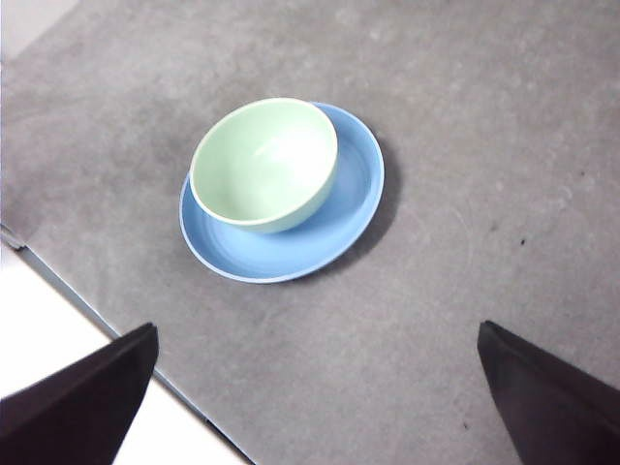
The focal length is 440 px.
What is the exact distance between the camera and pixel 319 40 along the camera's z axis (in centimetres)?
52.6

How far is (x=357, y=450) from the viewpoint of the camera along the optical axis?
1.005 ft

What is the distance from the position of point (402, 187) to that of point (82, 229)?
0.339 metres

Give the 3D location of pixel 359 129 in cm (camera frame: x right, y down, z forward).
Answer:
(4.0, -9.6, 41.2)

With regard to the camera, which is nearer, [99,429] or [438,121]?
[99,429]

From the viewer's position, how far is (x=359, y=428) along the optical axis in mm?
312

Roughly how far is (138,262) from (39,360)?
123mm

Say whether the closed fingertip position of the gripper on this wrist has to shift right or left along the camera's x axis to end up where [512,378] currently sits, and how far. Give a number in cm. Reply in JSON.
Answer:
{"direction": "right", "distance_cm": 4.5}

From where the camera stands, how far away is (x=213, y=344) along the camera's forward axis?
0.371 m

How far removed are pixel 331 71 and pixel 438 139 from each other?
6.23 inches

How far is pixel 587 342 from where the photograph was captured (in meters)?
0.305

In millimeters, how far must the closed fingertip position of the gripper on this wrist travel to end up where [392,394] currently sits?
220

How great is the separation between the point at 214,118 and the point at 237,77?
0.064 meters

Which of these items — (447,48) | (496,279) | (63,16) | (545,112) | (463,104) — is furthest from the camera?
(63,16)

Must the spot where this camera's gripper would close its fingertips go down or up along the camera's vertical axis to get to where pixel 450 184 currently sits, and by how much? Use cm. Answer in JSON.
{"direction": "up", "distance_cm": 7.1}

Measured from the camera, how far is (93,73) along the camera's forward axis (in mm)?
606

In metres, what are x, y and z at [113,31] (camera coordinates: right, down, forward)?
(-0.299, -0.294, 0.644)

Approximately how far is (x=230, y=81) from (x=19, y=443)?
507 millimetres

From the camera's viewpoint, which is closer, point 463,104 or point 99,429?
point 99,429

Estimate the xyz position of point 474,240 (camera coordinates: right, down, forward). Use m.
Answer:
(0.128, 0.008, 0.358)

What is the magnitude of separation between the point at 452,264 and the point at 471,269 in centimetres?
1.4

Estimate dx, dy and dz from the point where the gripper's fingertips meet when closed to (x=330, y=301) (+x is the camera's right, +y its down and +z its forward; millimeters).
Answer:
(10, 29, 239)

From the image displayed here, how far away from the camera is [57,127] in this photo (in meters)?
0.566

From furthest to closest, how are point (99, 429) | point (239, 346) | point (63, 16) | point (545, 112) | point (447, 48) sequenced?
1. point (63, 16)
2. point (447, 48)
3. point (545, 112)
4. point (239, 346)
5. point (99, 429)

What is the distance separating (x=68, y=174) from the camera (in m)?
0.518

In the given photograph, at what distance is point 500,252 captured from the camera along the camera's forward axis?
1.143 ft

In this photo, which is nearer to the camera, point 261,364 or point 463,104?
point 261,364
